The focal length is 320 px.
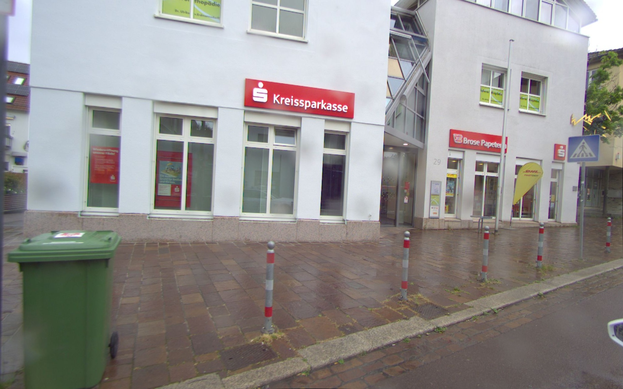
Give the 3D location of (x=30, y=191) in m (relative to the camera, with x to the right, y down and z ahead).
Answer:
(-6.18, -0.12, 6.97)

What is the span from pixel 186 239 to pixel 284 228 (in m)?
2.40

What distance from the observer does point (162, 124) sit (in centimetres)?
794

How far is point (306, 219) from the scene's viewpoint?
8.45 m

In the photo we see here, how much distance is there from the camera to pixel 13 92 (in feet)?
109

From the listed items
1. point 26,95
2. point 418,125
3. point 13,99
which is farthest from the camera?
point 13,99

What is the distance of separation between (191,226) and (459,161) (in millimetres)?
10438

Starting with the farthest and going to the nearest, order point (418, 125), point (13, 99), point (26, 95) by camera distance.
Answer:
point (13, 99) → point (418, 125) → point (26, 95)

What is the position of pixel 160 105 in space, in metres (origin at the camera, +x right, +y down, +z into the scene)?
(-3.66, -2.10, 7.63)

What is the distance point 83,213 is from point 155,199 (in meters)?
1.50

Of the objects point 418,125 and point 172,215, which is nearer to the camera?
point 172,215

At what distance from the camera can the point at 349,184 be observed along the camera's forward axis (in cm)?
872

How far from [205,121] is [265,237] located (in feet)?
10.7

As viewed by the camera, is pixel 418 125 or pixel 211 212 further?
pixel 418 125

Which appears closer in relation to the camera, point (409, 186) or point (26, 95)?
point (26, 95)

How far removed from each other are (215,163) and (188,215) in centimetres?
140

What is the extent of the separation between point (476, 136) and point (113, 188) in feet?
41.6

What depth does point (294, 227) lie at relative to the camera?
8379mm

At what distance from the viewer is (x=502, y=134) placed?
1150 cm

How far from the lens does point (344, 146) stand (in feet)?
29.2

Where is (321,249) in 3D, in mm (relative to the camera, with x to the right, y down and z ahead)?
(205, 1353, 8526)

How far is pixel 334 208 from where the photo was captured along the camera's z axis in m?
9.13

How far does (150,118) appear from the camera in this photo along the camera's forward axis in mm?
7669
